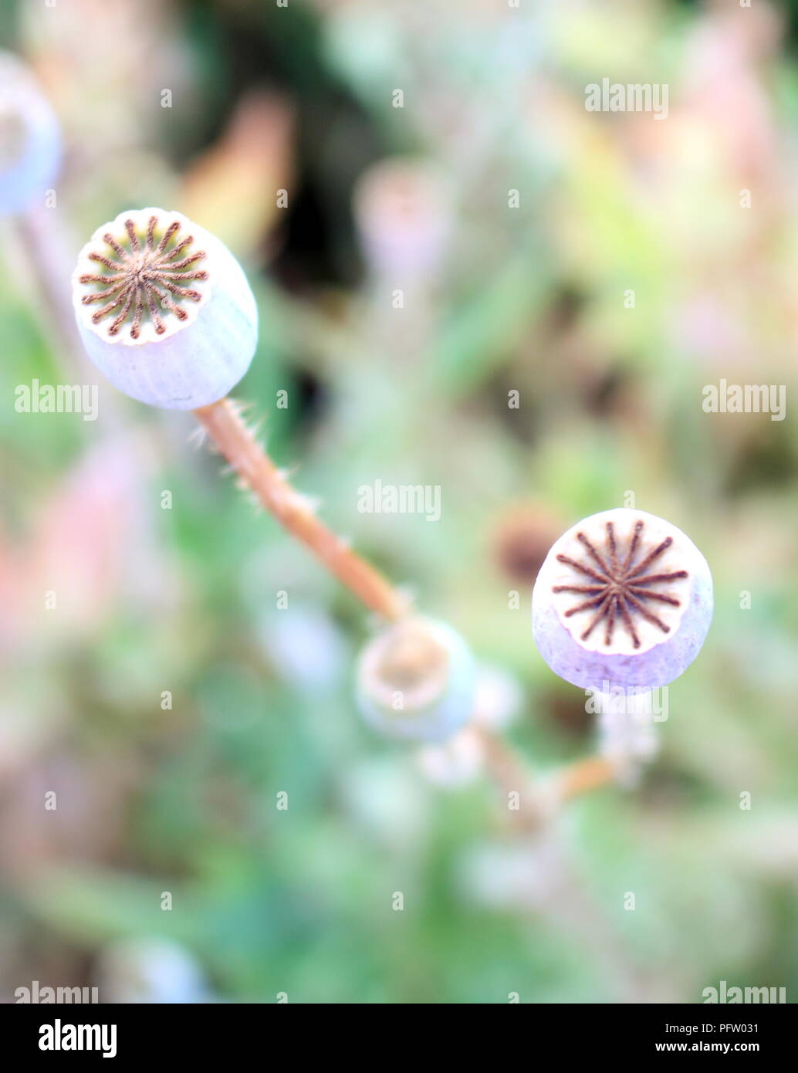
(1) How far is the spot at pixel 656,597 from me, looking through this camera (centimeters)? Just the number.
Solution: 29.7
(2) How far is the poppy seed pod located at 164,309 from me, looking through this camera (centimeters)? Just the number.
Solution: 30.0
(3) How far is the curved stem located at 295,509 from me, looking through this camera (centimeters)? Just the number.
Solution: 32.0
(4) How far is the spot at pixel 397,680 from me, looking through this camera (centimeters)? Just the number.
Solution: 36.2
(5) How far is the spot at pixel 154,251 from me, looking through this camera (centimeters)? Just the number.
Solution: 30.5
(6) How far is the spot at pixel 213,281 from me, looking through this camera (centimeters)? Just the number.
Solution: 30.0
